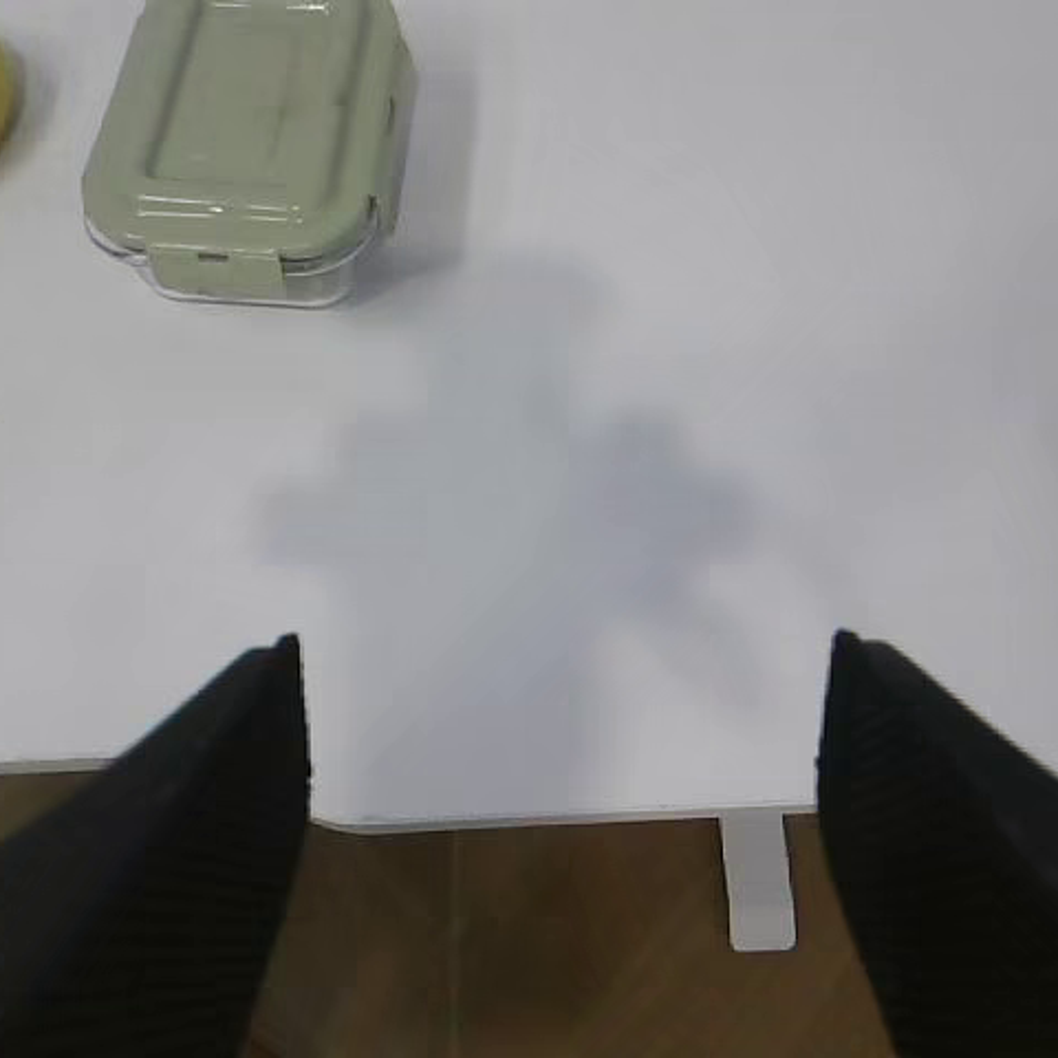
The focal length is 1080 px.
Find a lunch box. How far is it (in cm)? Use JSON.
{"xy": [254, 144], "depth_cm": 38.8}
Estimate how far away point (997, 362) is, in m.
0.424
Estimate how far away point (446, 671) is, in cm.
36.2
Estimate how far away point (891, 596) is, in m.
0.379
